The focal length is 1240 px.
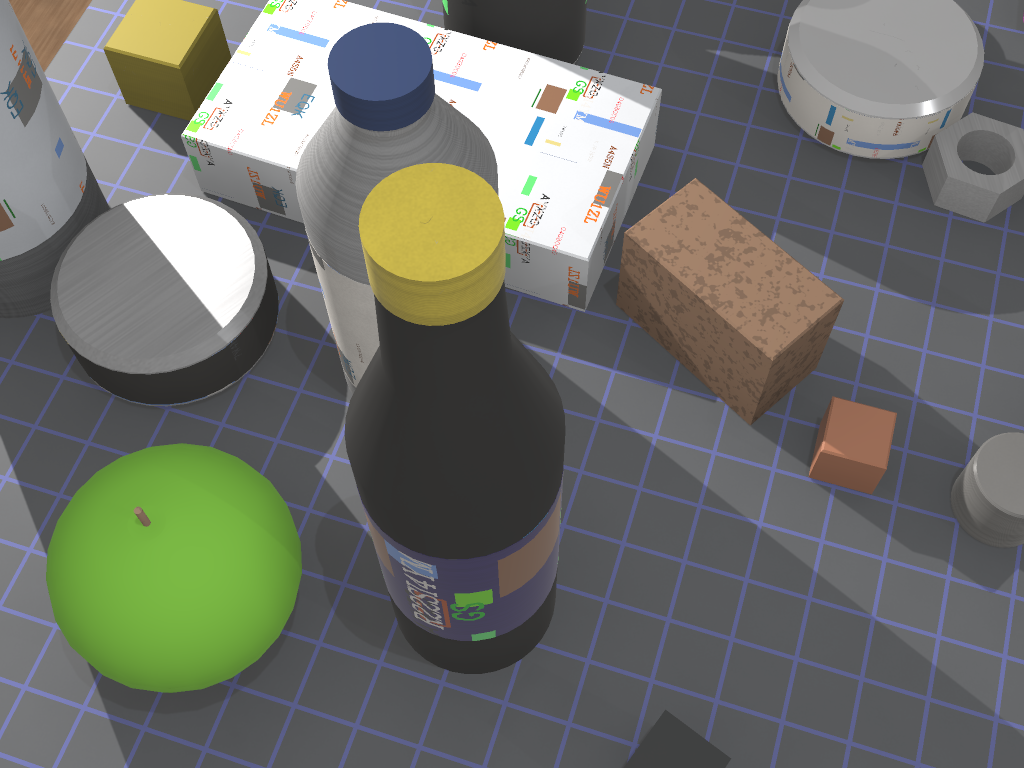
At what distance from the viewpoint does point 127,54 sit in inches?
21.22

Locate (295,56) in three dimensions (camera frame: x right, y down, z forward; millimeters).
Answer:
(-93, -141, 535)

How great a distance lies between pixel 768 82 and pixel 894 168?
0.235 feet

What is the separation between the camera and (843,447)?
0.458 metres

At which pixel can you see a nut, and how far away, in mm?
[982,149], 544 mm

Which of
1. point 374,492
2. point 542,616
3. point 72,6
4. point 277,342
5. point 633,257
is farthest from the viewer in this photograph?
point 72,6

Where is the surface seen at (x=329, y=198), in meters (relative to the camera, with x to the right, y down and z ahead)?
(-0.056, -0.057, 0.383)

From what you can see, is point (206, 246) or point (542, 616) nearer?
point (542, 616)

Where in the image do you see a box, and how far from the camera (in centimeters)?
(725, 300), 45.5 centimeters

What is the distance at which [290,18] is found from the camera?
0.545 metres

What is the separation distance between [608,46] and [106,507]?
1.074 feet

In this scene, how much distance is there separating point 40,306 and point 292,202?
0.369ft

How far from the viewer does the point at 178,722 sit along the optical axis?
1.431ft

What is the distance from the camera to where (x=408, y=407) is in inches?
11.70

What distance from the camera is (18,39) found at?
0.435 m

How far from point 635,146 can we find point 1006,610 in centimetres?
22.9

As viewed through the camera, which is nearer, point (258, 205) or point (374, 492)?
point (374, 492)

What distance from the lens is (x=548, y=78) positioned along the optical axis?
0.527m

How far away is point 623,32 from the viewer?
59.1 cm
